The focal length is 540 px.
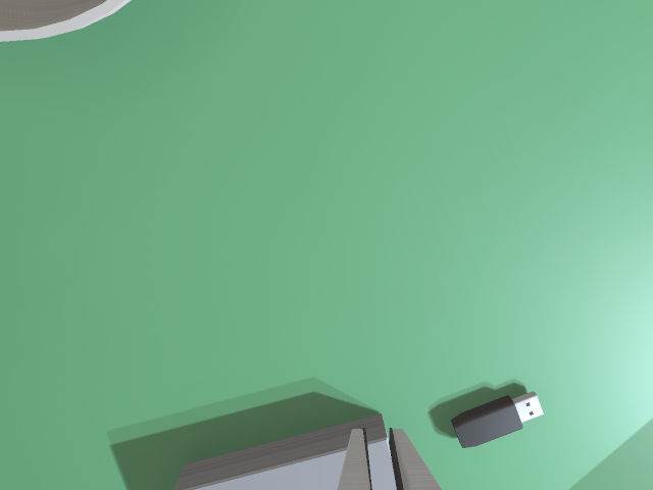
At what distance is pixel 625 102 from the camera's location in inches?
8.51

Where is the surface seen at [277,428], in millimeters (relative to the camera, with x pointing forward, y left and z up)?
(240, 22, -81)

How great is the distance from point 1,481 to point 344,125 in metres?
0.218

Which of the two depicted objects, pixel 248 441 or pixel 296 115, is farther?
pixel 248 441

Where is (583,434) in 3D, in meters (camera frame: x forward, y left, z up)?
(0.244, -0.116, -0.085)

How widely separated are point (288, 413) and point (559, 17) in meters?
0.197

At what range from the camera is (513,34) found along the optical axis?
21.0cm

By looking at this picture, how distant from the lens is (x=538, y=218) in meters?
0.225

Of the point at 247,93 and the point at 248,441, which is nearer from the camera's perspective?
the point at 247,93

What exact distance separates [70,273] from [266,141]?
3.87 inches

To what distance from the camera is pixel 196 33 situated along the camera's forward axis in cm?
20.8

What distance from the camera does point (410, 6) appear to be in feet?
0.680

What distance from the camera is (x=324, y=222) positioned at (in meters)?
0.223

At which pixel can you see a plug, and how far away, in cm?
[495, 419], 23.3 cm

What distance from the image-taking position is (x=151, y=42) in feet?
0.682

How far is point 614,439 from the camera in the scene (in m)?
0.245

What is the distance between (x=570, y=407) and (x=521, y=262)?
0.235 feet
